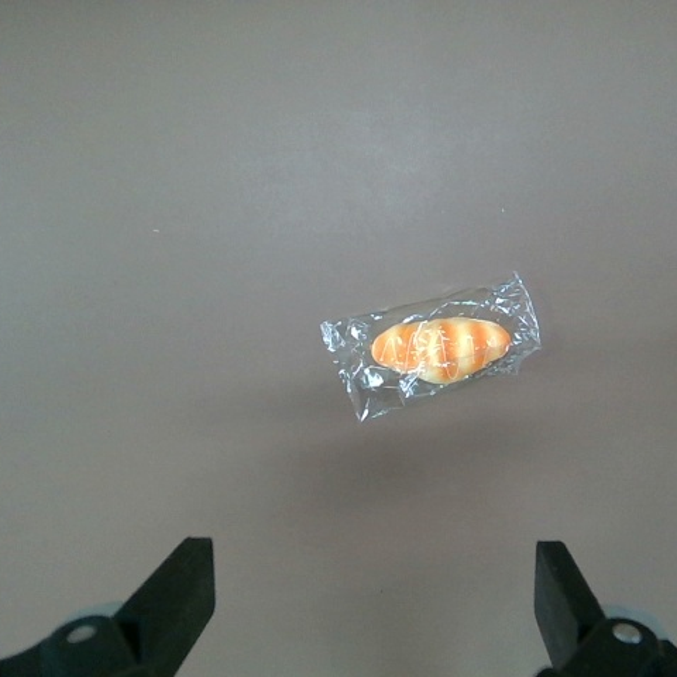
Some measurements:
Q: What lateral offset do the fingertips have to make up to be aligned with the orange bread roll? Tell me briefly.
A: Estimate: 43 mm right.
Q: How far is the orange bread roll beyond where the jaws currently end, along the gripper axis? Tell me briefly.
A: Roughly 334 mm.
